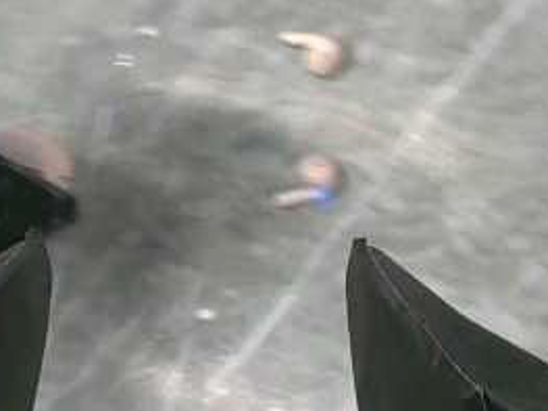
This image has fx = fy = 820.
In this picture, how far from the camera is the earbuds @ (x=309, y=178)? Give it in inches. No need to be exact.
14in
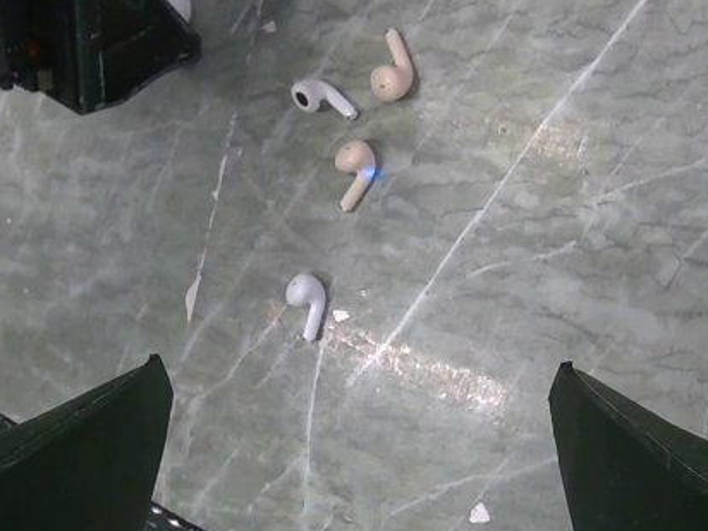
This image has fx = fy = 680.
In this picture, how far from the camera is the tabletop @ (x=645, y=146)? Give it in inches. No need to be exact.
10in
